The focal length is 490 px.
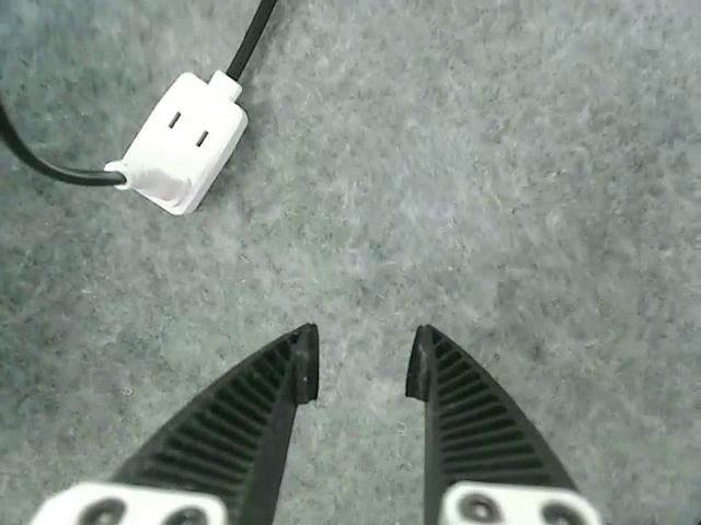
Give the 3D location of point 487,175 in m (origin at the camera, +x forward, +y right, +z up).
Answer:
(0.223, 0.057, 0.040)

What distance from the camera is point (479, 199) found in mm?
224

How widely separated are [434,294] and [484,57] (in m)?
0.11

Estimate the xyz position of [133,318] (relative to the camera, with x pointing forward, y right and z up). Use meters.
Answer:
(0.215, -0.099, -0.024)

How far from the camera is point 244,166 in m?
0.21

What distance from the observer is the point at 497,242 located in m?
0.23

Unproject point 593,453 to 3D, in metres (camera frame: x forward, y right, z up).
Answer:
(0.245, 0.114, -0.094)

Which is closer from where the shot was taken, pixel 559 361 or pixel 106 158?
pixel 106 158

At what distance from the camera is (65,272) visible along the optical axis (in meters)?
0.21

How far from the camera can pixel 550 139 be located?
225mm

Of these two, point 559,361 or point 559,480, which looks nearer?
point 559,480

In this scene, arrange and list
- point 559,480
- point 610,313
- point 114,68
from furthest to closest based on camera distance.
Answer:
point 610,313
point 114,68
point 559,480

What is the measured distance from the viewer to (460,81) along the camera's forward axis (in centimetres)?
21.8

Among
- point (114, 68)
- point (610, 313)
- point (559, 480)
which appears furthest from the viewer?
point (610, 313)

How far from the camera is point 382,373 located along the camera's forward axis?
229 mm

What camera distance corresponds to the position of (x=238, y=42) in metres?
0.21

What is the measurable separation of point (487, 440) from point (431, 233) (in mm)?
142

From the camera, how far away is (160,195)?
0.19 meters

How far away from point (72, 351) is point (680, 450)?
293 mm

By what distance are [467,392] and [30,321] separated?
0.19m

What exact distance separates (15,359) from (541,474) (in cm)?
21.9

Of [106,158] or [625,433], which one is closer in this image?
[106,158]

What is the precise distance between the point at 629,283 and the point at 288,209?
0.16m
